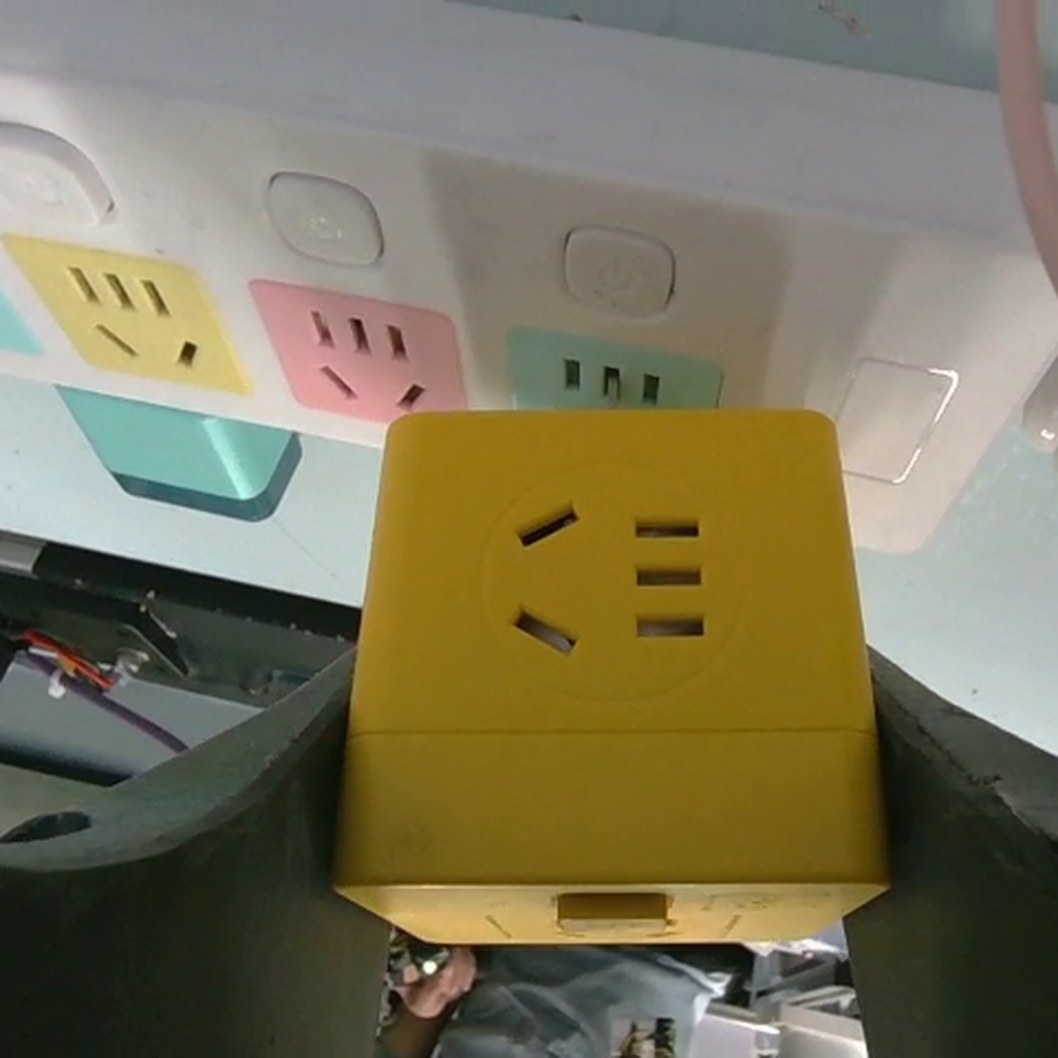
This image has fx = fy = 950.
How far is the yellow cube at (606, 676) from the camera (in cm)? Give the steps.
True size ≈ 5.6 cm
Opposite edges: (355, 676), (867, 676)
Size in the image = 867 − 355 = 512 px
Depth = focal length × true size ÷ size in the image = 950 × 5.6 ÷ 512 = 10.4 cm
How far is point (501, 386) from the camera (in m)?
0.156
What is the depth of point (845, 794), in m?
0.098
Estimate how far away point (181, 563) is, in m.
0.339
